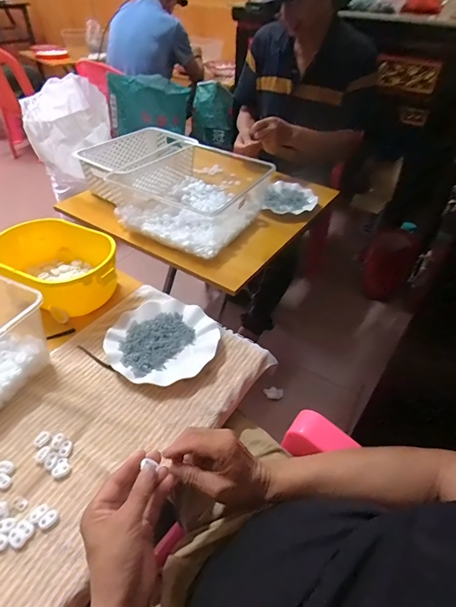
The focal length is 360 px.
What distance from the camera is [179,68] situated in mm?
1969

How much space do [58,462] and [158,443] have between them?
13.0cm

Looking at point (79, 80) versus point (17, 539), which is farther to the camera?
point (79, 80)

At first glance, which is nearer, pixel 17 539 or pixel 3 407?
pixel 17 539

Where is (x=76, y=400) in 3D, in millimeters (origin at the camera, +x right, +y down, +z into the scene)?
(-229, 147, 542)

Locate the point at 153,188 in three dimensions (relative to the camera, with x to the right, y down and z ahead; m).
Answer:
(-0.199, -0.310, 0.968)

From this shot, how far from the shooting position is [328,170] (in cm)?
132.3

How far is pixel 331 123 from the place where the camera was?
1203 mm

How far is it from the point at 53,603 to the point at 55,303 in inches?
16.30

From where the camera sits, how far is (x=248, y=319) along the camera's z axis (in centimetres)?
118.6

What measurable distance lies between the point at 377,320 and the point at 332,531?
1203mm

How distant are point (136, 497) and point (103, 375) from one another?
0.767ft

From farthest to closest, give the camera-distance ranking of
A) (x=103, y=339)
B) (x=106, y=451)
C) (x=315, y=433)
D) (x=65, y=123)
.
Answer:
(x=65, y=123) → (x=103, y=339) → (x=315, y=433) → (x=106, y=451)

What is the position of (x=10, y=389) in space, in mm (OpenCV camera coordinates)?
(-315, 125, 522)

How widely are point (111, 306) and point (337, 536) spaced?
523mm

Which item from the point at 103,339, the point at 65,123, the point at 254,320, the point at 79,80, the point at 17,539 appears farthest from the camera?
the point at 79,80

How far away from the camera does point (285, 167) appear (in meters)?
1.359

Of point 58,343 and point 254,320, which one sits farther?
point 254,320

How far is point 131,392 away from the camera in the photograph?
546 millimetres

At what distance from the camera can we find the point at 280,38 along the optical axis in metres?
1.095

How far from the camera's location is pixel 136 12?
1.648 meters

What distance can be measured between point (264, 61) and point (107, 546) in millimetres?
1393

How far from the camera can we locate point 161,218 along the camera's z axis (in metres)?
0.854
